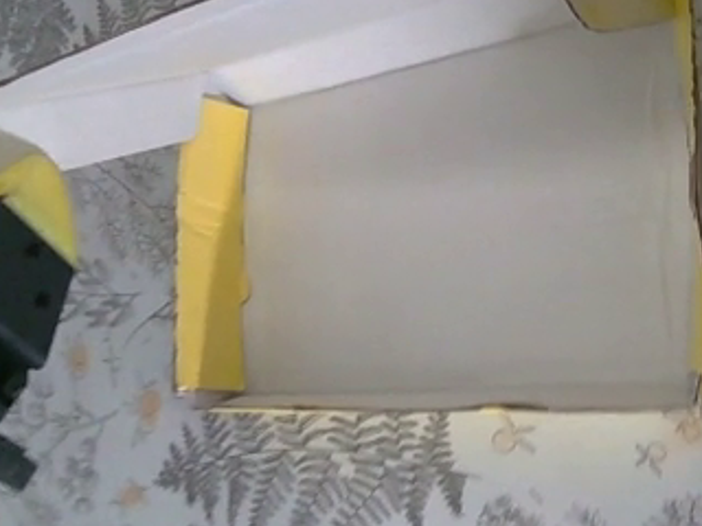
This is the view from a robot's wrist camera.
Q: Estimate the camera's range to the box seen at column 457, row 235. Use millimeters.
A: Depth: 323 millimeters.
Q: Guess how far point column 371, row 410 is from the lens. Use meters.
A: About 0.329 meters from the camera.
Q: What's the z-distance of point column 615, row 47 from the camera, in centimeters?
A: 29.7 centimeters from the camera.
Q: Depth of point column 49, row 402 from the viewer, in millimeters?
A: Close to 445 millimeters.
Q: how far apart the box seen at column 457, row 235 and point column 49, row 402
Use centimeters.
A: I get 24.7 centimeters.
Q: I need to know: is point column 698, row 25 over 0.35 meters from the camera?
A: nope
